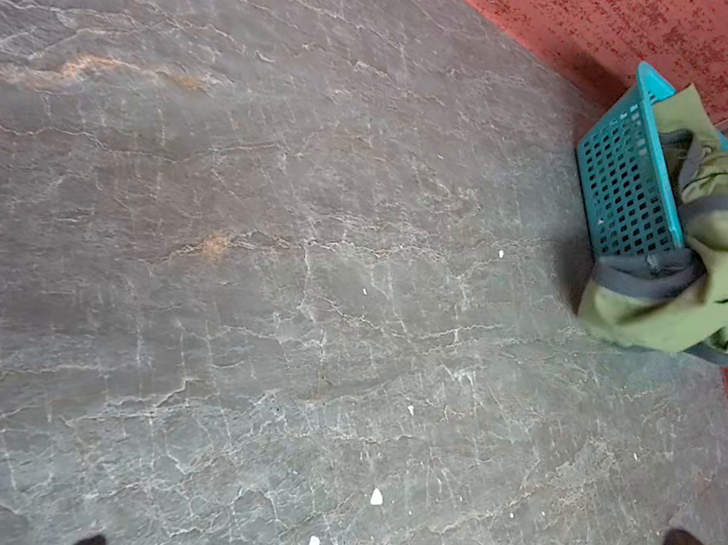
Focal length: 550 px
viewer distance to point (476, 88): 55.3 cm
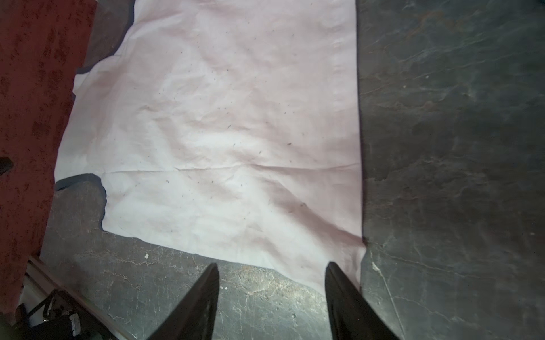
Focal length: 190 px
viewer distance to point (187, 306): 6.7 cm
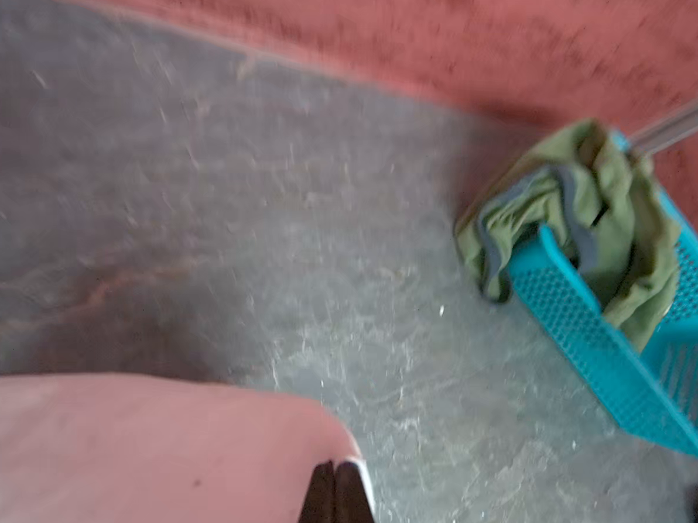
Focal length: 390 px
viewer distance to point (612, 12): 48.8 cm
